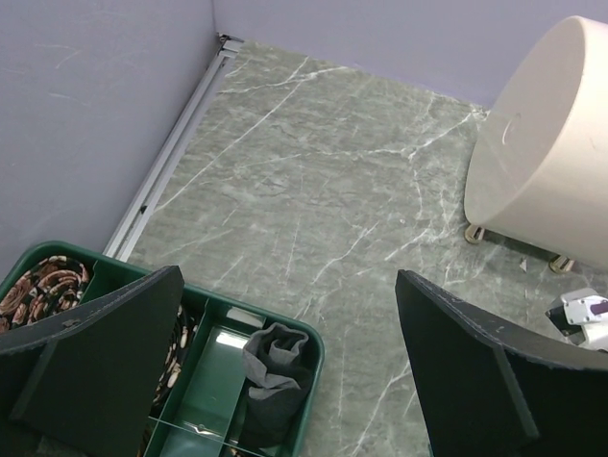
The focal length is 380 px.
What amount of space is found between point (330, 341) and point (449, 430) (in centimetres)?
35.5

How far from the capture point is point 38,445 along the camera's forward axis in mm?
73

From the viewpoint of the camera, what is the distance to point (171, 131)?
1.901ft

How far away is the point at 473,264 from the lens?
507 mm

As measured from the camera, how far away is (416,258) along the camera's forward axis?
0.501 meters

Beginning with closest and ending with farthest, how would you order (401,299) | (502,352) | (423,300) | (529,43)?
(502,352)
(423,300)
(401,299)
(529,43)

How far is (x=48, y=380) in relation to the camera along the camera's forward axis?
0.071 m

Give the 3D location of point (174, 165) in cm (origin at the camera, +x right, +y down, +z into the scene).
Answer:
(-18.1, -8.7, 52.5)

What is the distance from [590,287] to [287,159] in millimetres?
457

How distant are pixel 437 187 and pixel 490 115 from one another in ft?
0.401

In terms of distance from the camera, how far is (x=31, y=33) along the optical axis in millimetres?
305

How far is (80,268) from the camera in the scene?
0.376 meters

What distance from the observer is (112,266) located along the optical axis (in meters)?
0.370

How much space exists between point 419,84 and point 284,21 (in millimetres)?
252

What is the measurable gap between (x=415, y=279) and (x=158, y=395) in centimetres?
29.1

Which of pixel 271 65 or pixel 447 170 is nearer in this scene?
pixel 447 170

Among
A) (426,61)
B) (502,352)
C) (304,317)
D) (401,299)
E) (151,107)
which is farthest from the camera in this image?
(426,61)

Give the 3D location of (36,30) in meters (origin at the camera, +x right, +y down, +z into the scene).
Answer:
(-0.221, -0.163, 0.308)

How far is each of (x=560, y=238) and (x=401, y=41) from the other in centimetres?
38.4

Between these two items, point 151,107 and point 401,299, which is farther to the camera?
point 151,107

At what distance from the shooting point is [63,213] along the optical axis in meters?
0.398

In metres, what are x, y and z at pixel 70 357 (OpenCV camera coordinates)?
(-0.049, 0.027, 0.078)
